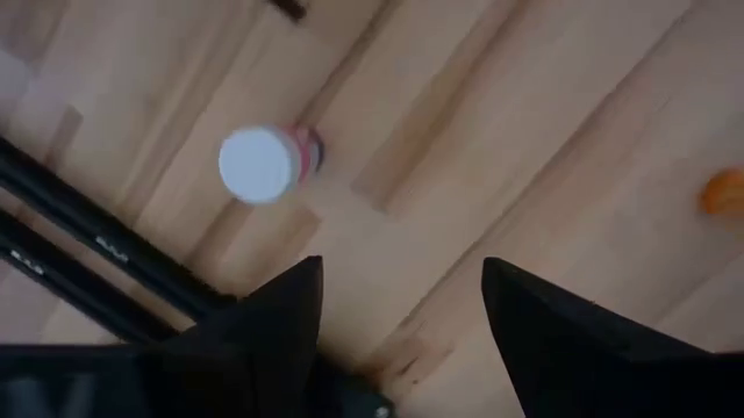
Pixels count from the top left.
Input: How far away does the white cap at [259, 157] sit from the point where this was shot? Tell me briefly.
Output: Along the camera's viewing axis, the white cap at [259, 157] is 0.180 m out.
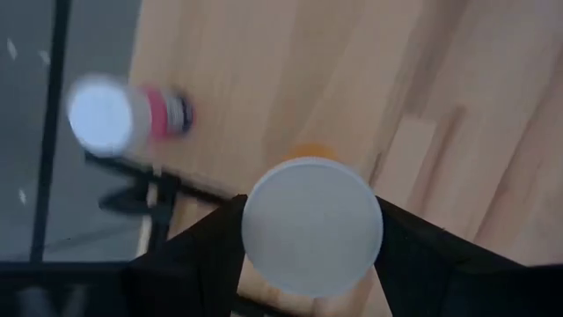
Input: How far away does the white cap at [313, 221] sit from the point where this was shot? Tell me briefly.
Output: Along the camera's viewing axis, the white cap at [313, 221] is 0.087 m out.
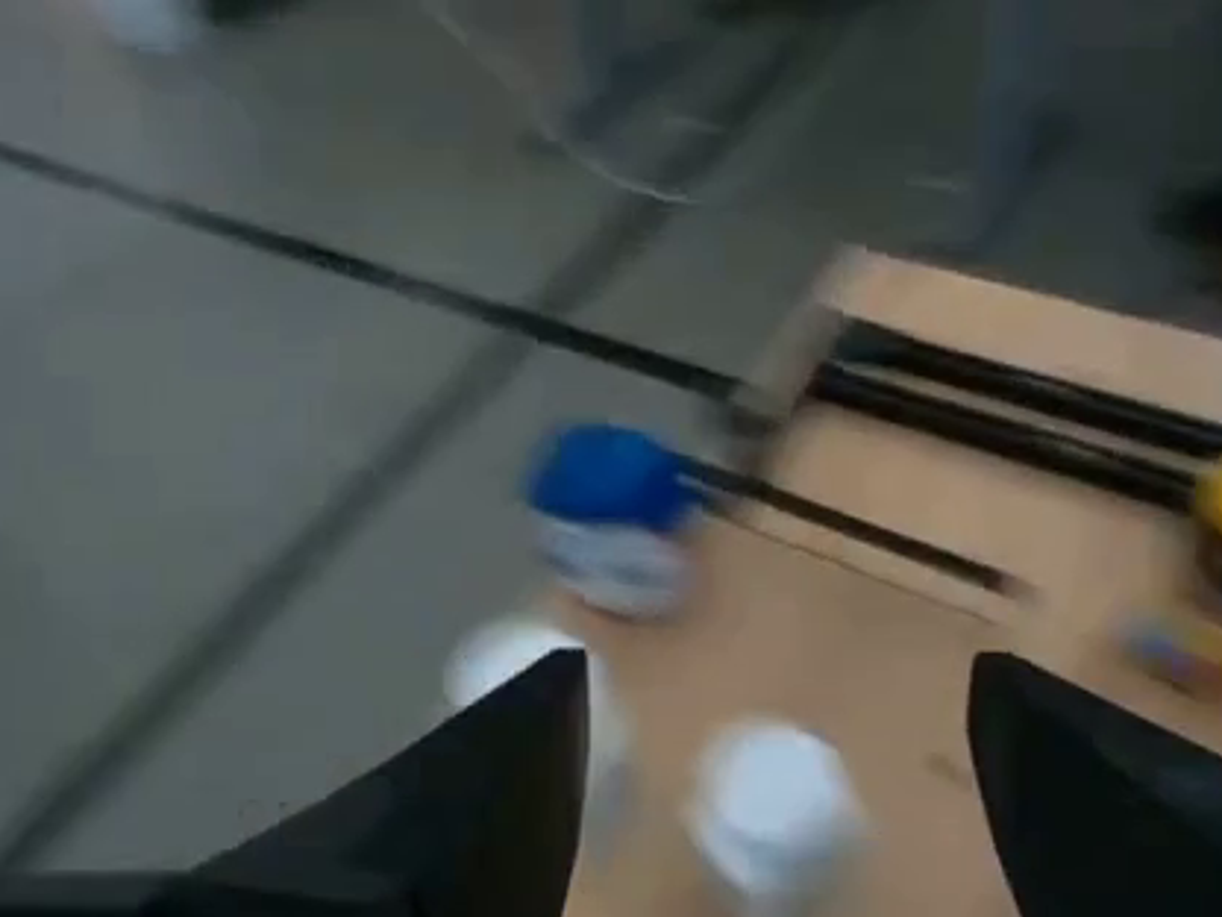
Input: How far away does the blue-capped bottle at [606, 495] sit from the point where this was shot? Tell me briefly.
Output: Along the camera's viewing axis, the blue-capped bottle at [606, 495] is 0.370 m out.
